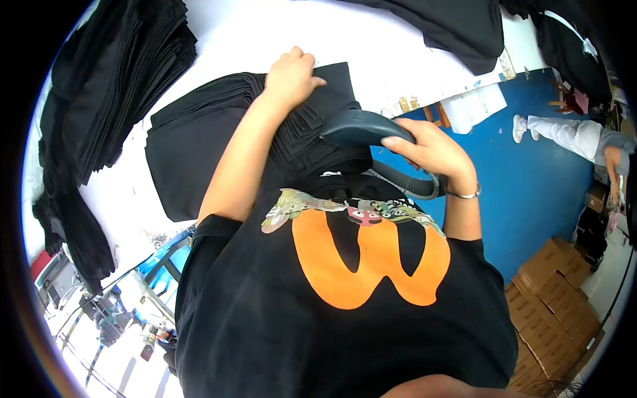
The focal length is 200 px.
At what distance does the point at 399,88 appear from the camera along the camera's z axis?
14.65 inches

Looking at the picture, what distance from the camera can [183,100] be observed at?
0.33m

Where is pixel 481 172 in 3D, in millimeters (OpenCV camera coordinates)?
(1216, -220, 1339)

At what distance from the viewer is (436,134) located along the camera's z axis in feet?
0.84

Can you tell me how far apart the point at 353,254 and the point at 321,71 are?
351mm

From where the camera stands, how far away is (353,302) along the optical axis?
0.484 feet

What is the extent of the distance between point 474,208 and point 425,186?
153 millimetres

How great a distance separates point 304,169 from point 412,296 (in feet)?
0.89

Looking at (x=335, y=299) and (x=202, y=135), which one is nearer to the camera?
(x=335, y=299)

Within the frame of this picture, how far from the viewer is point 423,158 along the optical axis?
26.0cm

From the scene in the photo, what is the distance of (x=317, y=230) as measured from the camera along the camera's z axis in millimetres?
168

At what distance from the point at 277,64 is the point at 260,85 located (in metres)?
0.05

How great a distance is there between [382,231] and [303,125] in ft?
0.76

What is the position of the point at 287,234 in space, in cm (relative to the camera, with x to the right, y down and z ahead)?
(-4.0, 3.0, 17.2)

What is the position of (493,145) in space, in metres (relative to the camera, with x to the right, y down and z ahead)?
(1.378, -0.467, 1.302)

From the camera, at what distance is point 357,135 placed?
289 millimetres

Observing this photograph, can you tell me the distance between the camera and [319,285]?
15.0cm

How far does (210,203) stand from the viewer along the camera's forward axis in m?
0.25

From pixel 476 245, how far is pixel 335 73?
1.344ft
